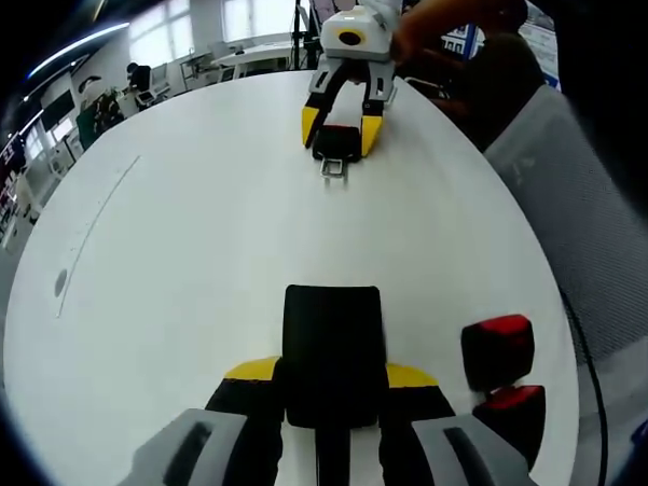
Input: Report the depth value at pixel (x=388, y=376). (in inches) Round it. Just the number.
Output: 3
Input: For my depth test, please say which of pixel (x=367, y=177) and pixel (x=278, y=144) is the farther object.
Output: pixel (x=278, y=144)
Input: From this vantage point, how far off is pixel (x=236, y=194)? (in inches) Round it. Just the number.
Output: 8
